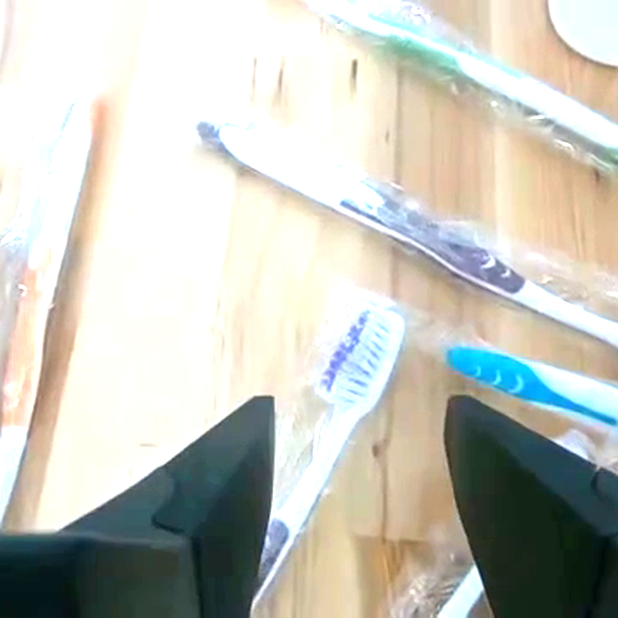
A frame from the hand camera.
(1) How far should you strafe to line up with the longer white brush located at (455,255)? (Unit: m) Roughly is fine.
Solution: 0.03 m to the right.
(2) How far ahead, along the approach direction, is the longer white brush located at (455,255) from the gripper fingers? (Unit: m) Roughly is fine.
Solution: ~0.07 m.
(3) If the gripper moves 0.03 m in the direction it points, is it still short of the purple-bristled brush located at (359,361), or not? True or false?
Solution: True.
